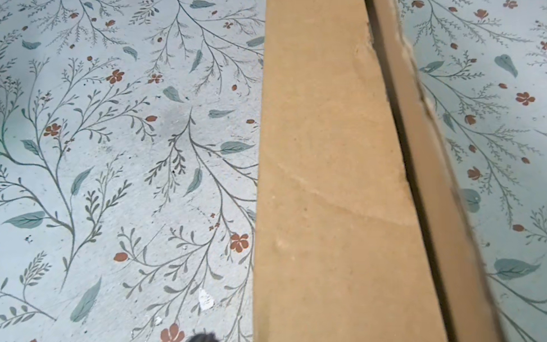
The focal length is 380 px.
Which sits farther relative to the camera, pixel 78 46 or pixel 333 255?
pixel 78 46

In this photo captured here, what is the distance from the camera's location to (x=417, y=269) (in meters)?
0.10

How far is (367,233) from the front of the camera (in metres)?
0.11

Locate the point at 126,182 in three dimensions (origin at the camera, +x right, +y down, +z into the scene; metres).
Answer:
(-0.124, 0.007, 0.367)

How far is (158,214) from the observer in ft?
1.12

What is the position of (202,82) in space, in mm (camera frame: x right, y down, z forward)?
(-71, -89, 417)

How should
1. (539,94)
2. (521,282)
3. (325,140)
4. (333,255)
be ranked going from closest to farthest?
(333,255), (325,140), (521,282), (539,94)

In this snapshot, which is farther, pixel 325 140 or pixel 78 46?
pixel 78 46

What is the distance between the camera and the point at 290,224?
0.12 metres

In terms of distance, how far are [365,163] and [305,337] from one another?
0.05 meters

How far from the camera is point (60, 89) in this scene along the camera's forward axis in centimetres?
45.1

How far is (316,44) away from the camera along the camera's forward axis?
159 mm

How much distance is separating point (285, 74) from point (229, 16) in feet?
1.15

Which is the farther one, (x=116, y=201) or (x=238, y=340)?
(x=116, y=201)

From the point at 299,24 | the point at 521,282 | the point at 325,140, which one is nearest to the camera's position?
the point at 325,140

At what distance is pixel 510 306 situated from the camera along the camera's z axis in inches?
9.42

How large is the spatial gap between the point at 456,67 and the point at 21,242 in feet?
1.35

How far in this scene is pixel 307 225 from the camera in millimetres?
115

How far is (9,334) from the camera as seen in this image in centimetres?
31.6

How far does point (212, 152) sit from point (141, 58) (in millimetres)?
166

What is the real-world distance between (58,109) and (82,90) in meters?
0.03

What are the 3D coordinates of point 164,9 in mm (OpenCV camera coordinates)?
(-132, -193, 501)
